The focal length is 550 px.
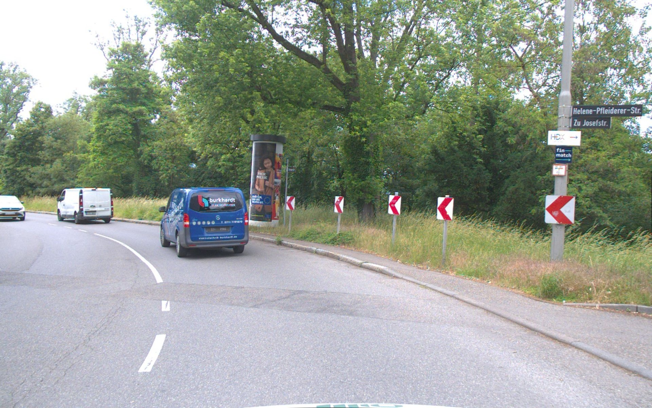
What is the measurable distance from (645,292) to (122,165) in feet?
165

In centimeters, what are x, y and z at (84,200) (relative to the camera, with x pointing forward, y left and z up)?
(3014, 1355, 2)

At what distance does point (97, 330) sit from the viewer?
6.90 meters

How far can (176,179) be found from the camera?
48511mm

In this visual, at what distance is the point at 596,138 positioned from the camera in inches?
920

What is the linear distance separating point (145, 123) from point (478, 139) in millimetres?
34250

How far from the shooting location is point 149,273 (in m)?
12.3

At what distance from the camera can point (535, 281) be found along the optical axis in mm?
9658

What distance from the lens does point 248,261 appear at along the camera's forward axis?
557 inches

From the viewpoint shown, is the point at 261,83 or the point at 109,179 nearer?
the point at 261,83

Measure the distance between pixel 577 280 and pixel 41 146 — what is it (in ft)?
194

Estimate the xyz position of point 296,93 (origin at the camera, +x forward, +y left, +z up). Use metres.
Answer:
(24.53, 1.56, 4.57)

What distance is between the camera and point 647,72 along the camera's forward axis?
24228 millimetres

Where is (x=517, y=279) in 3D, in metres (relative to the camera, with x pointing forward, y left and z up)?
(10.05, -3.41, -1.38)

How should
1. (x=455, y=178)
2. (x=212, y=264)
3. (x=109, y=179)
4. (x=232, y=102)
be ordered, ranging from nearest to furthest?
(x=212, y=264)
(x=455, y=178)
(x=232, y=102)
(x=109, y=179)

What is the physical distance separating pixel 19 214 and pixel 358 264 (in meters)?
28.7

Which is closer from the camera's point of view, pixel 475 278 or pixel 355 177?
pixel 475 278

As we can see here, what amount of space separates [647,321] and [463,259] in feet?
16.6

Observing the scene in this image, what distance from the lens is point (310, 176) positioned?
37.8 meters

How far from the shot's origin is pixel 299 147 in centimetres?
3610

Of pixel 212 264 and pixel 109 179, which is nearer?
pixel 212 264

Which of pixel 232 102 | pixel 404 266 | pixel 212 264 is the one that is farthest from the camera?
pixel 232 102

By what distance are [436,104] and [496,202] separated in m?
4.86
